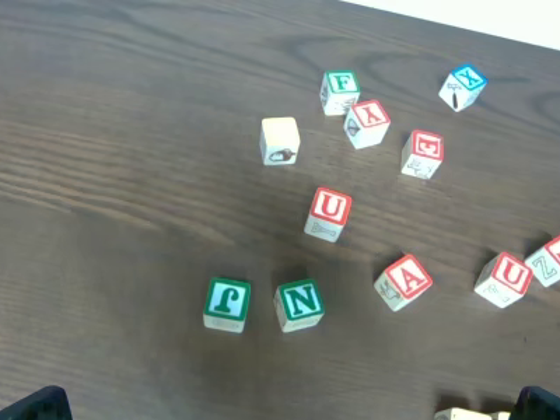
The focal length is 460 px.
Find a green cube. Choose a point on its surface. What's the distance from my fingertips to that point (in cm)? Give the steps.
Where the fingertips would meet: at (282, 413), depth ~ 9.5 cm
Green cube: at (226, 303), depth ~ 33.0 cm
Forward = object depth - fingertip depth = 33.0 - 9.5 = 23.5 cm
Right of the fingertips ~ -4.3 cm
Down from the fingertips ~ 0.3 cm
Straight-line distance = sqrt(forward**2 + right**2 + down**2) = sqrt(23.5**2 + (-4.3)**2 + 0.3**2) = 23.9 cm
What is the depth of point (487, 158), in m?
0.46
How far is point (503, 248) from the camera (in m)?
0.42
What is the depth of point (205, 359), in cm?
33.9
